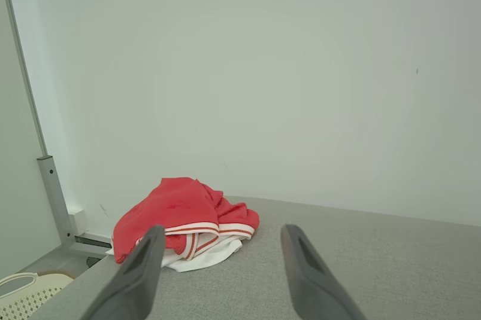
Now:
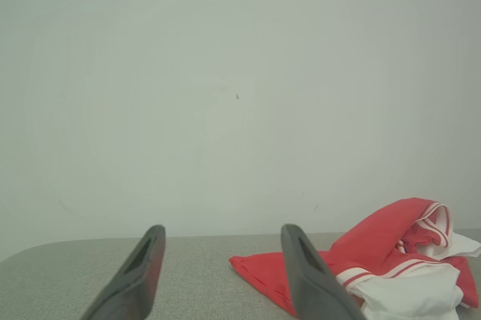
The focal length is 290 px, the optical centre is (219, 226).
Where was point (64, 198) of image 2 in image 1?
[230, 159]
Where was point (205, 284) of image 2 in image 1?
[378, 249]
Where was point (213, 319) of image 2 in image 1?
[391, 279]
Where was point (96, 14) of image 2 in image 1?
out of view
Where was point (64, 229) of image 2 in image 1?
[225, 186]
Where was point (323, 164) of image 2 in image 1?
out of view
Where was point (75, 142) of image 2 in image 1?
[250, 109]
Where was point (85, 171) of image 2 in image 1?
[253, 136]
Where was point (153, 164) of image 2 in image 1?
[318, 134]
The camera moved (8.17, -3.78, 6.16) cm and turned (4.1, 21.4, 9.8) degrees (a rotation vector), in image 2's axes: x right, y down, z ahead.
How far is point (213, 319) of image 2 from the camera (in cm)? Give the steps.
Same point in image 1: (391, 279)
Lens distortion: small
With the camera's turn undone = (391, 279) rotated by (-4.1, -21.4, -9.8) degrees = (275, 274)
Shift in x = 275 - 213 = 62 px
Pixels from centre = 275 - 219 = 56 px
Depth = (focal length * move right - pixels from centre * move ahead) / shift = (290 * 8.17 - 56 * 6.16) / 62 = (2369.3 - 344.96) / 62 = 2024.34 / 62 = 32.7 cm
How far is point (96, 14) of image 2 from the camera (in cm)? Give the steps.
Same point in image 1: out of view, so can't triangulate
Depth ≈ 54.5 cm
